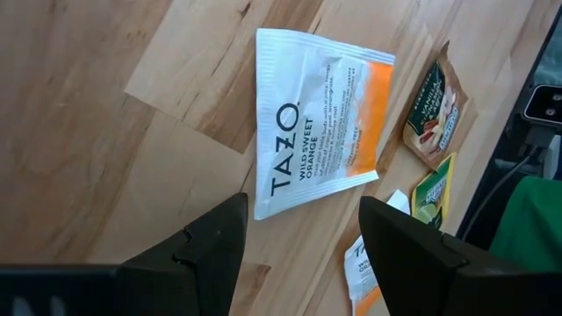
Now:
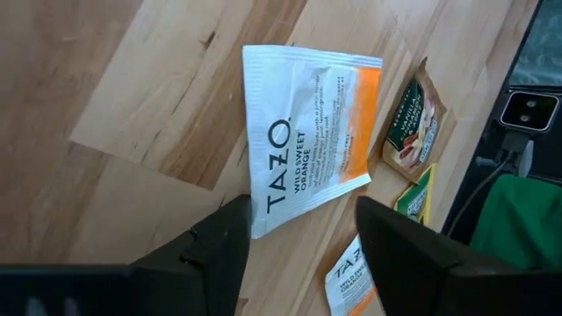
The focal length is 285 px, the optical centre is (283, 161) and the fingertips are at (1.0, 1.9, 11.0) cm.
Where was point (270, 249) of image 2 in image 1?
[290, 222]
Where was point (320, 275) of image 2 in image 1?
[339, 250]
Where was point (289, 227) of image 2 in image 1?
[305, 207]
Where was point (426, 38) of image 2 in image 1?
[448, 22]
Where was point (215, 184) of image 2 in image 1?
[246, 149]
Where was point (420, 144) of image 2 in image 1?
[440, 130]
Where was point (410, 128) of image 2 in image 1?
[430, 113]
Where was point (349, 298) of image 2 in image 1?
[367, 279]
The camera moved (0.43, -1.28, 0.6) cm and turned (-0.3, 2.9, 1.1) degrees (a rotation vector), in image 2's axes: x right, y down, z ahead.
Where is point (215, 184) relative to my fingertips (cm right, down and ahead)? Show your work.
Same point in image 1: (246, 149)
Lens distortion: small
With the camera's turn undone = (246, 149) rotated by (0.3, -2.9, -1.1) degrees = (231, 148)
Parallax in y = 148 - 184 = -36 px
Pixels from centre = 148 - 161 = -13 px
Depth = (focal length · move down - pixels from centre · move ahead) / parallax = (285 · (-1.28) - (-13) · 0.6) / (-36) = (-364.8 - (-7.8)) / (-36) = -357 / (-36) = 9.9 cm
Right of the camera = (x - centre x) · depth / focal length = (215 - 283) · 9.9 / 285 = -2.4 cm
Down from the camera = (y - centre y) · depth / focal length = (184 - 161) · 9.9 / 285 = 0.8 cm
From the fingertips = (right, down, depth) - fingertips = (-2.4, 0.8, 9.9) - (1.0, 1.9, 11.0) = (-3.4, -1.1, -1.1) cm
Would the fingertips close on that exact spot? maybe
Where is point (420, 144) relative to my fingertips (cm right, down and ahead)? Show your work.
Same point in image 1: (440, 130)
Lens distortion: small
With the camera's turn undone = (440, 130) rotated by (0.3, -2.9, -1.1) degrees = (421, 127)
Parallax in y = 127 - 144 = -17 px
Pixels from centre = 127 - 161 = -34 px
Depth = (focal length · move down - pixels from centre · move ahead) / parallax = (285 · (-1.28) - (-34) · 0.6) / (-17) = (-364.8 - (-20.4)) / (-17) = -344.4 / (-17) = 20.3 cm
Right of the camera = (x - centre x) · depth / focal length = (420 - 283) · 20.3 / 285 = 9.8 cm
Down from the camera = (y - centre y) · depth / focal length = (144 - 161) · 20.3 / 285 = -1.2 cm
From the fingertips = (right, down, depth) - fingertips = (9.8, -1.2, 20.3) - (1.0, 1.9, 11.0) = (8.8, -3.1, 9.3) cm
Would the fingertips close on that exact spot? no
